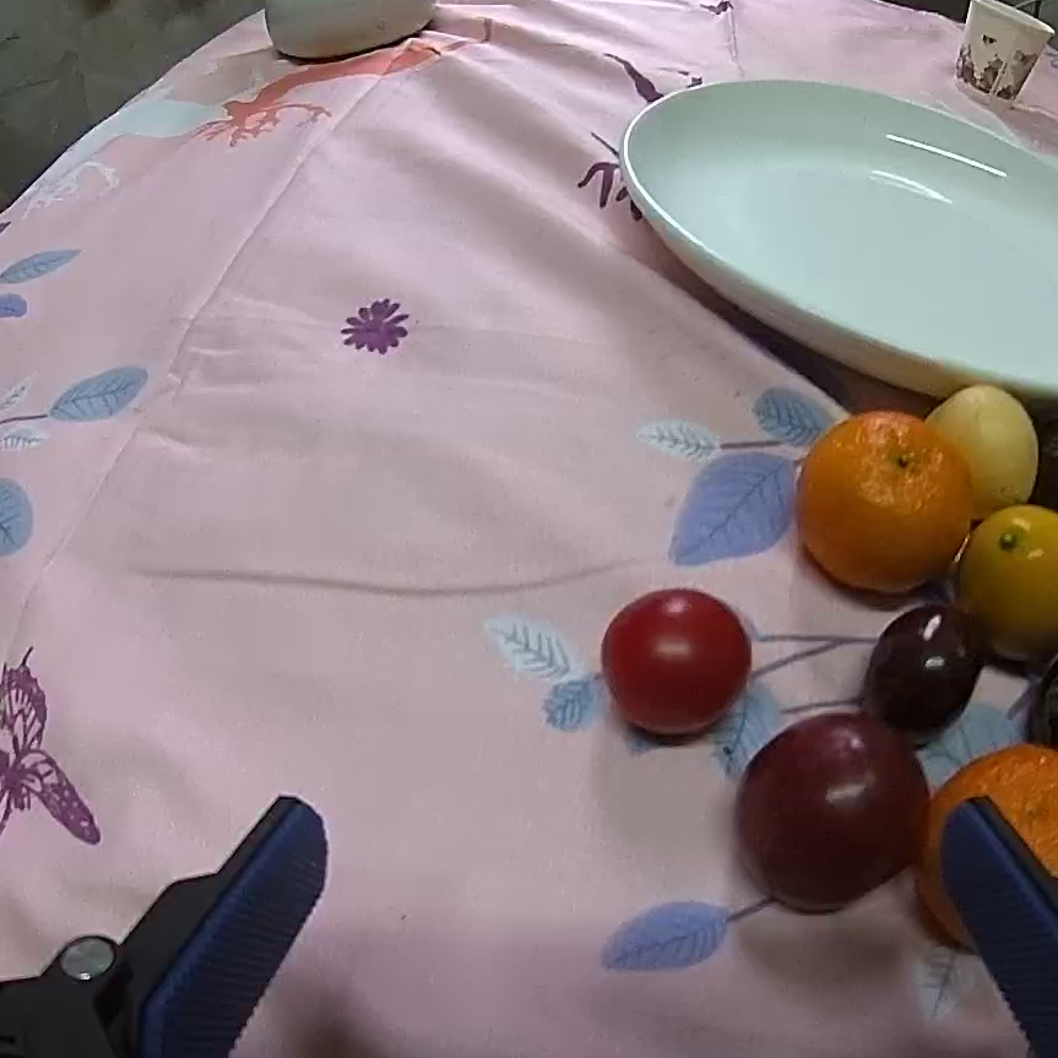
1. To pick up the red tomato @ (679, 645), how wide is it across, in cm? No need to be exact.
3
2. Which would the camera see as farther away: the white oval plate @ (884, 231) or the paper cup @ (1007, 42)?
paper cup
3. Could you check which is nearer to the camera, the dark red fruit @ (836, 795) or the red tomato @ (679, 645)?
dark red fruit
